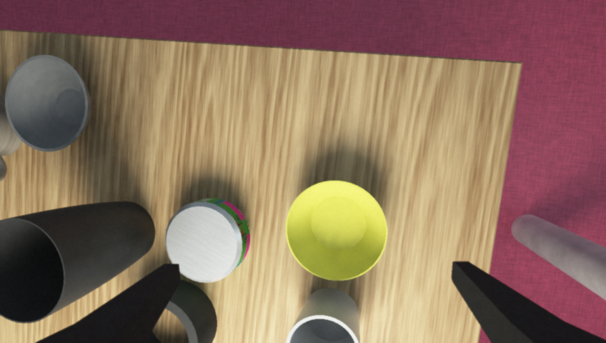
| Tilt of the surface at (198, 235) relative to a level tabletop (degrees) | 0 |
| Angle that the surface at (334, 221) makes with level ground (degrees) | 0 |
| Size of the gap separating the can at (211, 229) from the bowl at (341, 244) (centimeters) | 5 |
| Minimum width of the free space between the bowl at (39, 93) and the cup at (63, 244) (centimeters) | 7 |
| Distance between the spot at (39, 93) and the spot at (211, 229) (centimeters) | 26 |
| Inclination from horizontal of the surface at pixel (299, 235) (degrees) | 61 |
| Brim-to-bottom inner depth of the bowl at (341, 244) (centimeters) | 3 |
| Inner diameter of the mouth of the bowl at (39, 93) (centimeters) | 10 |
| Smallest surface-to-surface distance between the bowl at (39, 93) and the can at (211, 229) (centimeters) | 13 |
